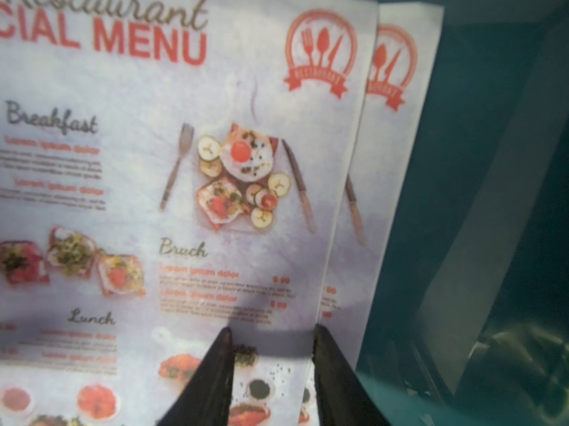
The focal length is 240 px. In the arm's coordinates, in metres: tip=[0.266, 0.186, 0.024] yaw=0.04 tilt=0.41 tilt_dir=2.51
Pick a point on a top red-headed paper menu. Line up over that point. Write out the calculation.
Top red-headed paper menu: at (150, 185)
Spot straight below the gripper: (273, 343)
Error right in the picture ≈ -0.036 m
Error up in the picture ≈ 0.059 m
Picture right, in the arm's axes = (cos(yaw), sin(yaw)) = (cos(0.04), sin(0.04)) = (0.999, 0.040)
Picture up, in the arm's axes = (-sin(yaw), cos(yaw)) = (-0.040, 0.999)
Move = error right × picture right + error up × picture up = -0.036 × (0.999, 0.040) + 0.059 × (-0.040, 0.999) = (-0.038, 0.058) m
Target = tip + move = (0.266, 0.186) + (-0.038, 0.058) = (0.228, 0.244) m
Distance to move = √((-0.038)² + 0.058²) = 0.069 m
Lined up before the move (within 0.02 m)? 0.069 ≥ 0.02, so no
